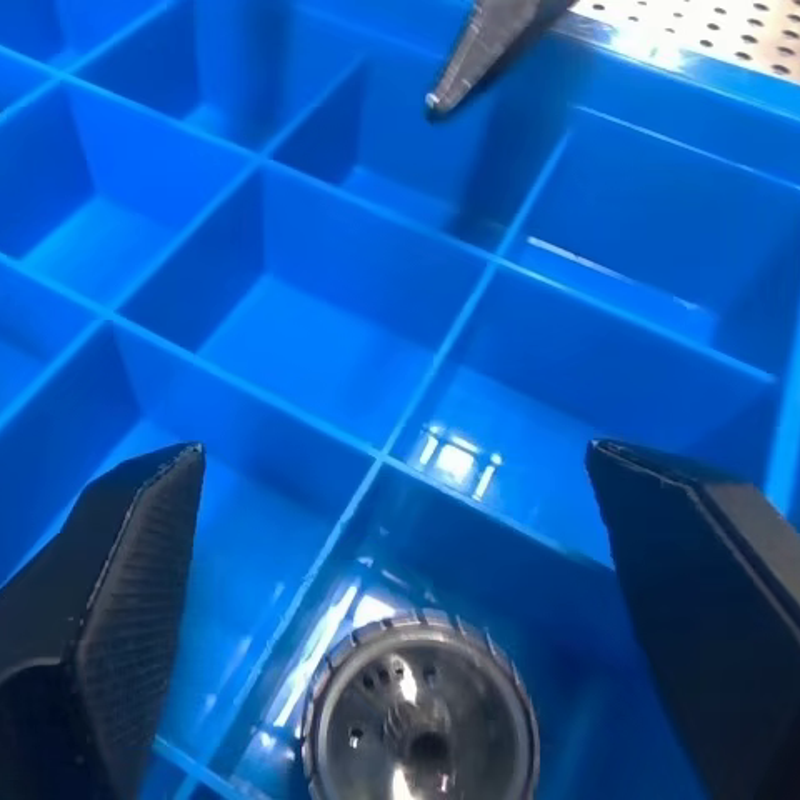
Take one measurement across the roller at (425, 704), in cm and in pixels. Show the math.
Actual size ≈ 3.5 cm
Edge pixels: (302, 704), (530, 704)
Apparent size = 530 − 302 = 228 px
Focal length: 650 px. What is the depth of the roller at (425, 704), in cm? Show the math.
Distance = focal length × actual size ÷ apparent size = 650 × 3.5 ÷ 228 = 10.0 cm
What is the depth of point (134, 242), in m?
0.172
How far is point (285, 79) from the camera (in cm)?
18.1
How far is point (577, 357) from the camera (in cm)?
13.5
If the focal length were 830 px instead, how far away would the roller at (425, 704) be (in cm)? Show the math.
Distance = focal length × actual size ÷ apparent size = 830 × 3.5 ÷ 228 = 12.7 cm
